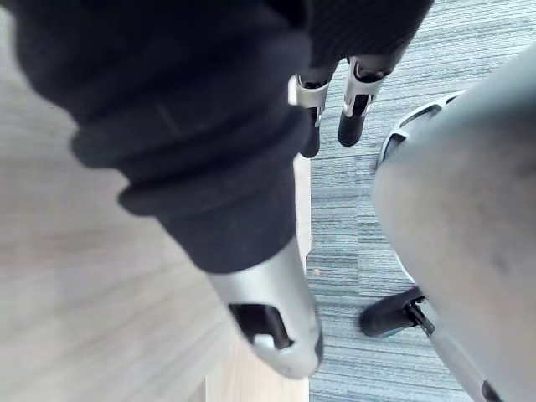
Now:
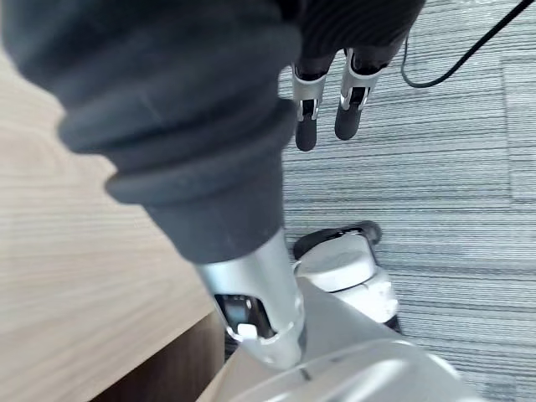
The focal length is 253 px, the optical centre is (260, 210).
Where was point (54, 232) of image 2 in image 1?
hidden
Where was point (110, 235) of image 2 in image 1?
hidden
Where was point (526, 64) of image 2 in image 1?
out of view
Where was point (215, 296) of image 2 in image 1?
on the gripper
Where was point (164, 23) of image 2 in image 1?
on the gripper
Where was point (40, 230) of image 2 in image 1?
hidden
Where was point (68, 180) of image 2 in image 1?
hidden
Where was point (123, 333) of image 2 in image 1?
hidden
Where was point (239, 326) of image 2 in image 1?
on the gripper
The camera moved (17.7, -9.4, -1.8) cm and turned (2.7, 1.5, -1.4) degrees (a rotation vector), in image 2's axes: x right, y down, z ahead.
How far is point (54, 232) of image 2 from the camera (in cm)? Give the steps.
In image 1: hidden, so can't triangulate
Estimated depth ≈ 22.7 cm
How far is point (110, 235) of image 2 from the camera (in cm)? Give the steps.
In image 1: hidden, so can't triangulate
Estimated depth ≈ 28.5 cm
